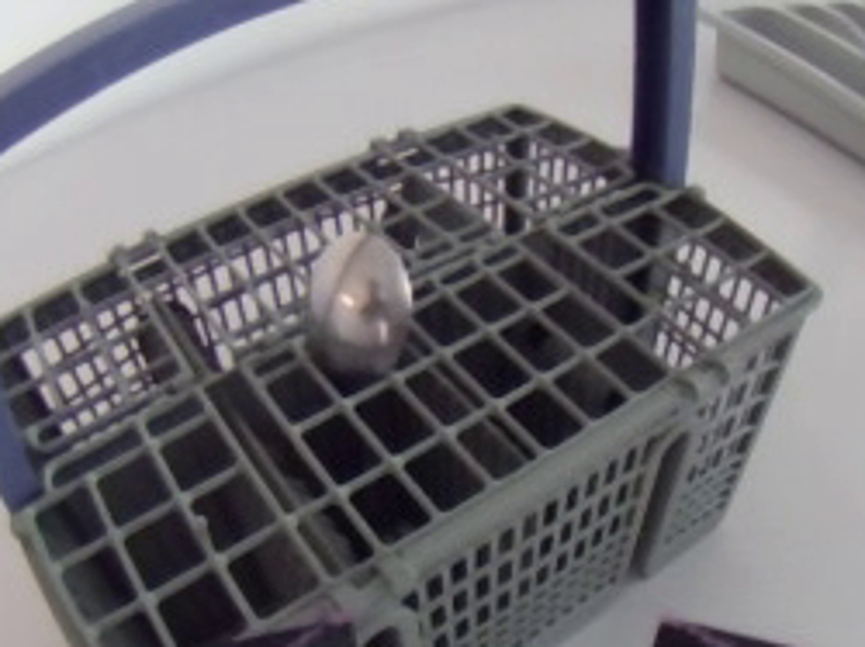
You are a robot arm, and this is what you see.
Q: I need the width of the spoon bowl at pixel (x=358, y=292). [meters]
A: 0.026 m
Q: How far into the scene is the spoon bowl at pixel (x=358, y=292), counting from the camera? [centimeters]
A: 17.8 cm
